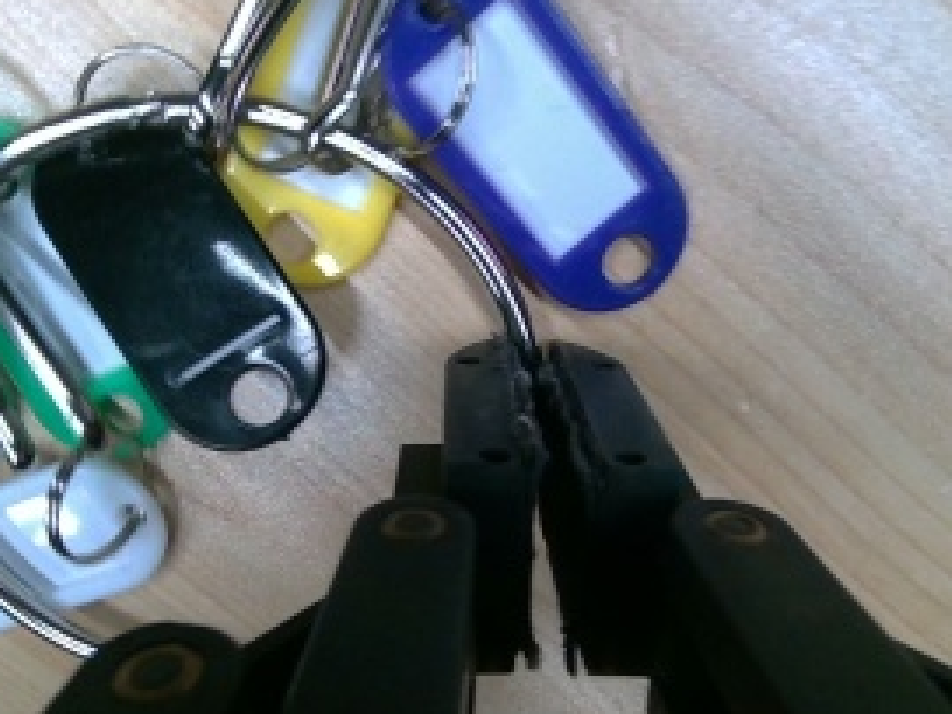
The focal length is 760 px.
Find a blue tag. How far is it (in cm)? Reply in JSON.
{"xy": [551, 162], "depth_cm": 9.4}
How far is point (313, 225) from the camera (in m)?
0.100
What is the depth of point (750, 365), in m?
0.106
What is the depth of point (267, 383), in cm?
9.5
